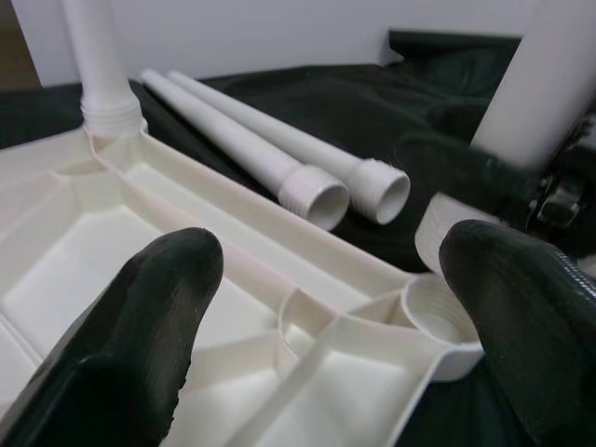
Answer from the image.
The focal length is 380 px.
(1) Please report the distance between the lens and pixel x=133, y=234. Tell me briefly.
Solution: 25.4 centimetres, roughly.
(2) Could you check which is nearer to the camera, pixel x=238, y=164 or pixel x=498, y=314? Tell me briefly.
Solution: Pixel x=498, y=314 is the nearer one.
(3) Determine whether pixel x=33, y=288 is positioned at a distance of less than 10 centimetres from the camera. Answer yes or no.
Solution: no
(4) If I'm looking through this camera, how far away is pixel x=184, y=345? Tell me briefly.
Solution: That's 7.5 centimetres.
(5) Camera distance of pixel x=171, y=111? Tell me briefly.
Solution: 47.8 centimetres or so.
